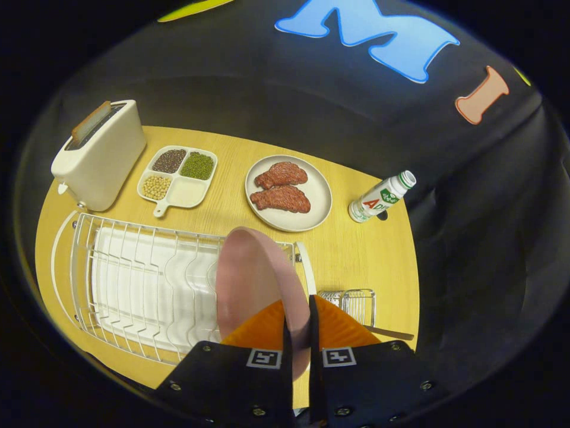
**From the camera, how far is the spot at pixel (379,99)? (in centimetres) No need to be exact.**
Seen from the camera, the spot at pixel (379,99) lies at a depth of 34 cm.

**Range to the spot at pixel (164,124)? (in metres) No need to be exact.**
In this image, the depth of the spot at pixel (164,124) is roughly 0.42 m.

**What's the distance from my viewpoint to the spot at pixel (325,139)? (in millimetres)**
From the lens, the spot at pixel (325,139) is about 481 mm away.

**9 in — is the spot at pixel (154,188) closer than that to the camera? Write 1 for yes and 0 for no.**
0

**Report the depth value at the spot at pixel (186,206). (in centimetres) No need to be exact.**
The distance between the lens and the spot at pixel (186,206) is 33 cm.

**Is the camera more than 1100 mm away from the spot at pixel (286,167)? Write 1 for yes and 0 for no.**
0

